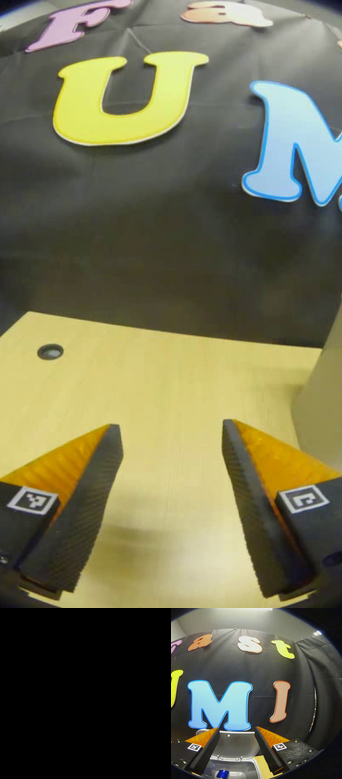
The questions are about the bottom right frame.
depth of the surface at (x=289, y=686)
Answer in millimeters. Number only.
486
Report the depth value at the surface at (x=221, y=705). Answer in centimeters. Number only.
31.9
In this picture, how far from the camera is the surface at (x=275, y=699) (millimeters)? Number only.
441
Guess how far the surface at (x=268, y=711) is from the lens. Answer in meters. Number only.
0.421
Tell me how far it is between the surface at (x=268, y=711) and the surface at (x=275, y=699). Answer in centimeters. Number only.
9.0
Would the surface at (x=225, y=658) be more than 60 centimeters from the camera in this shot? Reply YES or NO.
NO
